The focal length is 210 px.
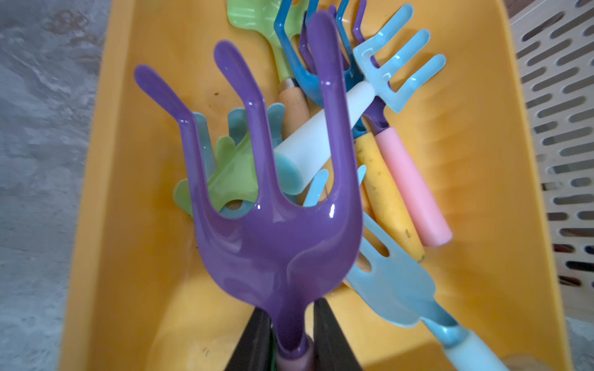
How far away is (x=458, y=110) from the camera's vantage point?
0.568 feet

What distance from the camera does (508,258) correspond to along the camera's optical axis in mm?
141

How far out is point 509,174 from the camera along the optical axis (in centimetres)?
14.2

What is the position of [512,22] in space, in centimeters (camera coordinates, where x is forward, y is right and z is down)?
(19.7, 20.8, -14.8)

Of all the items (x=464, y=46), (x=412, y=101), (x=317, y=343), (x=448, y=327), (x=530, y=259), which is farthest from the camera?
(x=412, y=101)

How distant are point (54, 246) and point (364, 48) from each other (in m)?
0.240

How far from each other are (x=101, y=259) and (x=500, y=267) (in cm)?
22.5

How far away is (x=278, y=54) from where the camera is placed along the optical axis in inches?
6.19

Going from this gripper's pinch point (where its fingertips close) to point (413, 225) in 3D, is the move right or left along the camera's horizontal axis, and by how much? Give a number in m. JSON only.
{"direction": "right", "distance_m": 0.096}

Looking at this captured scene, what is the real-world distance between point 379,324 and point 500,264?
9.3cm

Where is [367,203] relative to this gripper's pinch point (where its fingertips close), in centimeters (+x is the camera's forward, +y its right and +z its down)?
(7.6, 6.2, -4.0)

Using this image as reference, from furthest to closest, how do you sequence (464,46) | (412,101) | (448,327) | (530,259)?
(412,101), (464,46), (530,259), (448,327)

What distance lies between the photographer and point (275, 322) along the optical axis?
8.1 centimetres

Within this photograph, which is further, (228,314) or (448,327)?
(228,314)

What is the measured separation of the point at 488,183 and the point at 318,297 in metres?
0.160

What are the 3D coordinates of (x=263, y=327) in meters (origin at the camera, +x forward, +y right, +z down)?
(0.075, -0.010, 0.047)

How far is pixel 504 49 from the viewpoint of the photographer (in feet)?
0.478

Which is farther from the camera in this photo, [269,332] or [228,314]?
[228,314]

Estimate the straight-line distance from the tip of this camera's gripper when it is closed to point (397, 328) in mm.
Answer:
125

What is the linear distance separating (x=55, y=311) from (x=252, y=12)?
0.708 ft

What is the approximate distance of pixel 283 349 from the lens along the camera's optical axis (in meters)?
0.076

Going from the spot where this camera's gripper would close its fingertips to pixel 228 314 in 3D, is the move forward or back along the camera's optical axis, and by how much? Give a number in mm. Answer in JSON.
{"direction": "forward", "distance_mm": 39}

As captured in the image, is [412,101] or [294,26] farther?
[412,101]

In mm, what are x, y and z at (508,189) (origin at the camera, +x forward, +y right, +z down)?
(143, 149, 0)

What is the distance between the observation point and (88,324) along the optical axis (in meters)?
0.068

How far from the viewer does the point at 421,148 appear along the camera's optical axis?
196 millimetres

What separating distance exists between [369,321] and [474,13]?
9.01 inches
